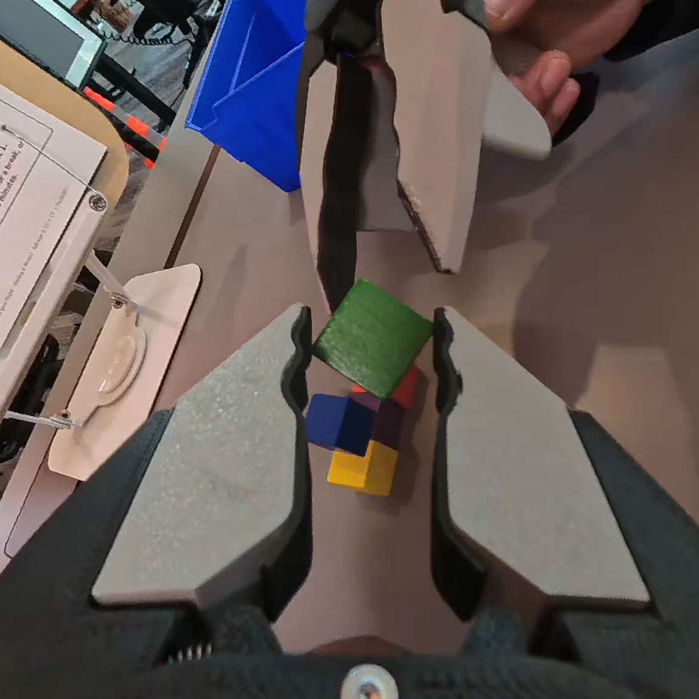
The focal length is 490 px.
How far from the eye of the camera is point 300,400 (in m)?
0.108

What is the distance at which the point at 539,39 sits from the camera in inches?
7.93

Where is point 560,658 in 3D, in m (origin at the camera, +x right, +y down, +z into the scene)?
(0.026, 0.039, 0.059)

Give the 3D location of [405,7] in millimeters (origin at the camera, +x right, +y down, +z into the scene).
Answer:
(17, -97, 141)

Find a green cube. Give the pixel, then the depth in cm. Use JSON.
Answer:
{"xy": [372, 343], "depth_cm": 13.1}

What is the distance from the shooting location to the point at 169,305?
1.664ft

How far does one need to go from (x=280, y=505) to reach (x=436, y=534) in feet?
0.080

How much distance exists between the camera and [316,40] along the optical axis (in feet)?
0.646

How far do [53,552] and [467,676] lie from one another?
0.186 feet

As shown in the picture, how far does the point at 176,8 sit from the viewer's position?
273.1cm

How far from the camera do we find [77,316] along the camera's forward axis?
2914 millimetres

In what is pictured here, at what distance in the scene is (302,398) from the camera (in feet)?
0.358

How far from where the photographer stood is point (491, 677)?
5.0cm
